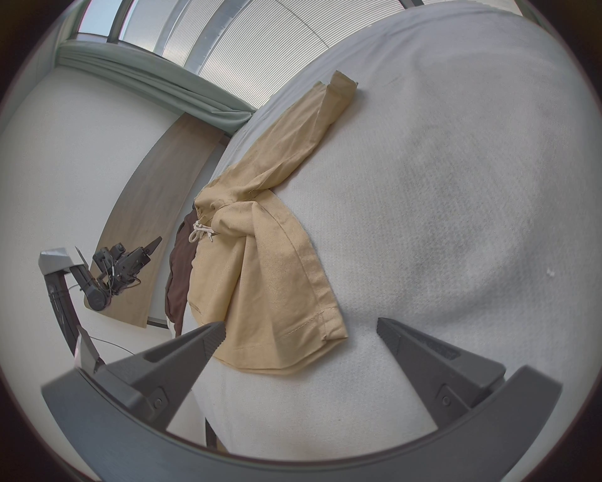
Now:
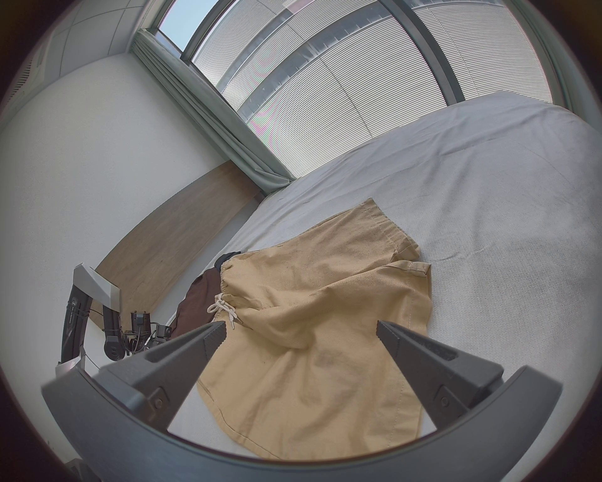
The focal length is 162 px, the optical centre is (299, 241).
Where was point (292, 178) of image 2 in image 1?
[253, 110]
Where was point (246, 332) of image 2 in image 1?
[220, 238]
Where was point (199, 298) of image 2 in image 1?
[183, 240]
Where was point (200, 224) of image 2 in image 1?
[173, 183]
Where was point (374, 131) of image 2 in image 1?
[331, 42]
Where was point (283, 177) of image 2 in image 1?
[244, 111]
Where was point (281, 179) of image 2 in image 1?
[242, 114]
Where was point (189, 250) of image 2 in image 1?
[170, 211]
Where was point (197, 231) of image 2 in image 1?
[172, 190]
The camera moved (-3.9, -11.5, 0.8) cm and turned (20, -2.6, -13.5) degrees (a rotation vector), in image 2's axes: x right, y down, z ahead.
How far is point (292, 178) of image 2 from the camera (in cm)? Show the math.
In image 1: (253, 110)
Lens distortion: too large to triangulate
Estimated depth ≈ 127.2 cm
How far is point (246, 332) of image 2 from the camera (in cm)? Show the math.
In image 1: (220, 238)
Lens distortion: too large to triangulate
Estimated depth ≈ 27.5 cm
